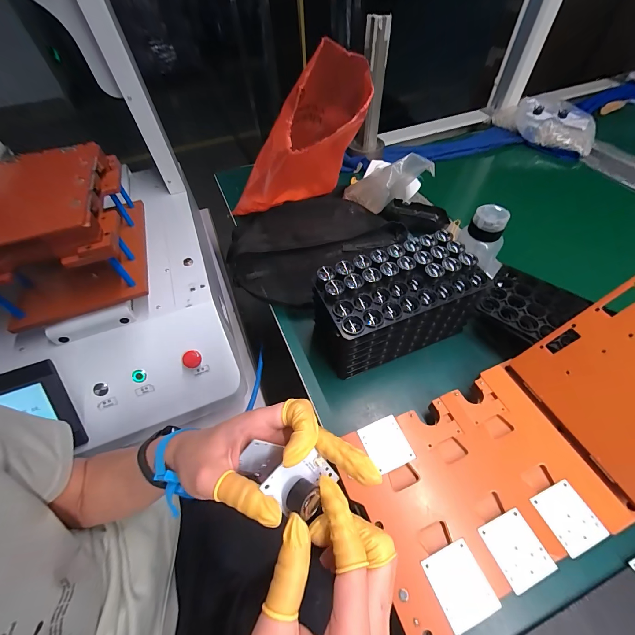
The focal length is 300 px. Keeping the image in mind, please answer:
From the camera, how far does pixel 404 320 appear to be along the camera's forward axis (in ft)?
1.07

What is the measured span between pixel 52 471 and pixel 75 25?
68.2 cm

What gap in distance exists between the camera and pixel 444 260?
35.3 centimetres

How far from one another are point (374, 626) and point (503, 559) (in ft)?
0.54

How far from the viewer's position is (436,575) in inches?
9.82

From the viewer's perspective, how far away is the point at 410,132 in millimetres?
800

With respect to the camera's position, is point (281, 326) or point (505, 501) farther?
point (281, 326)

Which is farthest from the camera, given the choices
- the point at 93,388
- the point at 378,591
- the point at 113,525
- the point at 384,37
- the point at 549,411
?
the point at 384,37

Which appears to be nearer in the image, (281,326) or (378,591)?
(378,591)

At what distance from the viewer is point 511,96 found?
82.5cm

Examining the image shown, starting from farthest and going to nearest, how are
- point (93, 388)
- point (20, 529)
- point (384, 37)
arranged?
point (384, 37) → point (93, 388) → point (20, 529)

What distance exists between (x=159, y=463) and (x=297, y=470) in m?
0.14

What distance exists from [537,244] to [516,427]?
856 millimetres

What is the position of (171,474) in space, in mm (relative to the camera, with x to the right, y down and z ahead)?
(-128, 137, 258)

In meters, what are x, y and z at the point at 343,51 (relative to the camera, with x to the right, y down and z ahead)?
(0.036, -0.374, 0.416)

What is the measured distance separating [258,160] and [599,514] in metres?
0.59

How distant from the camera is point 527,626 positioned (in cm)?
25.6

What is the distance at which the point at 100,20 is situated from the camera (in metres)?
0.48

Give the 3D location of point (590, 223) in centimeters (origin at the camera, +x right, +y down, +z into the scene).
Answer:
(73.9, -25.5, 80.2)

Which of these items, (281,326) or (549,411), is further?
(281,326)

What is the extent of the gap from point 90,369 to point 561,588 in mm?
642

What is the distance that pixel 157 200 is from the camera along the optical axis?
71.6 cm

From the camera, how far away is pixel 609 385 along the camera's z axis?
284mm
